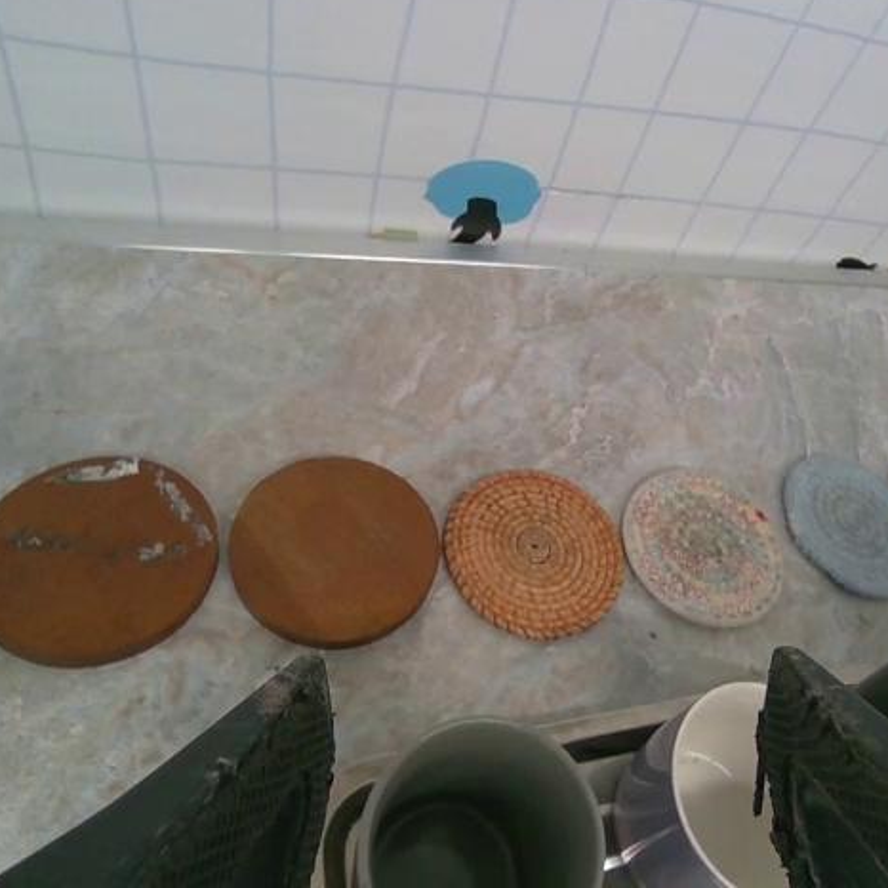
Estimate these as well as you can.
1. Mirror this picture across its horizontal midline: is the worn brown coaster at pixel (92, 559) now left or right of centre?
left
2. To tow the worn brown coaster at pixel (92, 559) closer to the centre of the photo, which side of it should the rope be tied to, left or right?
right
